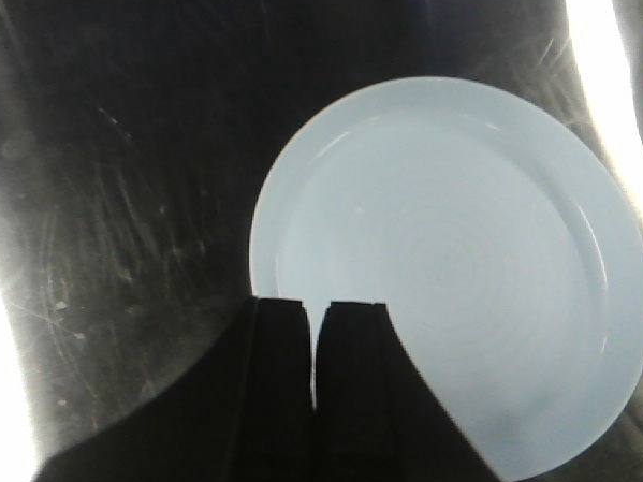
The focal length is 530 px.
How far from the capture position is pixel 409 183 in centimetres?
26.3

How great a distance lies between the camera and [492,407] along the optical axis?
0.776 feet

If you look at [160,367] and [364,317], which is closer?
[364,317]

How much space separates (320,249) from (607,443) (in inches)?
5.89

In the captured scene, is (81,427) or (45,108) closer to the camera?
(81,427)

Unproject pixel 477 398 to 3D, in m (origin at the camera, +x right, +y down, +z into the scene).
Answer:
(0.067, 0.068, 0.237)

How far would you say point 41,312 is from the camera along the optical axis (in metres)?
0.223

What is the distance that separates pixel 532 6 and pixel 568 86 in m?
0.054

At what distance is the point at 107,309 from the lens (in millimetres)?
227

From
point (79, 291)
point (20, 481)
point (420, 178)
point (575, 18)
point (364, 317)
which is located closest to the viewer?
point (364, 317)

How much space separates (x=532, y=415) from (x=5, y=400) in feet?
0.715

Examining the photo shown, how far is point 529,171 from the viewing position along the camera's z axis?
0.899 ft

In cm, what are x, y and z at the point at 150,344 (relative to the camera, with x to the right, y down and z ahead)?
(-7.3, 4.4, 22.6)

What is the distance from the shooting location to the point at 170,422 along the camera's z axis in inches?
2.80

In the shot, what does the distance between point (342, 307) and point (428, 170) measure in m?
0.174

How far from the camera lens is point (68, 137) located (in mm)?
247

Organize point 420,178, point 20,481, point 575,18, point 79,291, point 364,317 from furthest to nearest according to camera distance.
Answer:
point 575,18 → point 420,178 → point 79,291 → point 20,481 → point 364,317

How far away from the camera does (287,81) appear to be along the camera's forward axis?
0.269 meters

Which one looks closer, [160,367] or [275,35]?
[160,367]

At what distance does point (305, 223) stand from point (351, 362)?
158 mm

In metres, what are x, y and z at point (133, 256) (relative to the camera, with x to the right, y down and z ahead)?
(-0.084, 0.007, 0.236)

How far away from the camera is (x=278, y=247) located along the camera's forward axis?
23.9cm

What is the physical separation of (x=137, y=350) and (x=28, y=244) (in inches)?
2.68
